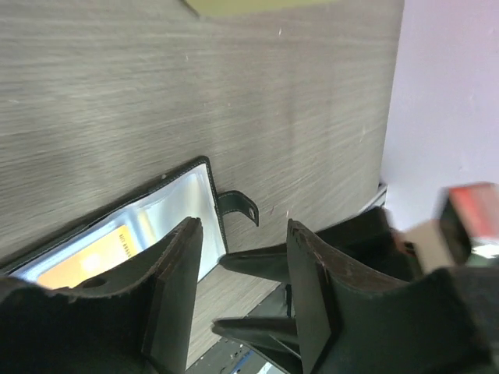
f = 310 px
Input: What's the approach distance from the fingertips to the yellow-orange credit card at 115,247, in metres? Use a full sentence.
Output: The axial distance from the jaws to the yellow-orange credit card at 115,247 is 0.012 metres.
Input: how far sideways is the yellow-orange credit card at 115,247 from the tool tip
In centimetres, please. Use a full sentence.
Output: The arm's lateral step to align the jaws with the yellow-orange credit card at 115,247 is 8.0 centimetres to the left.
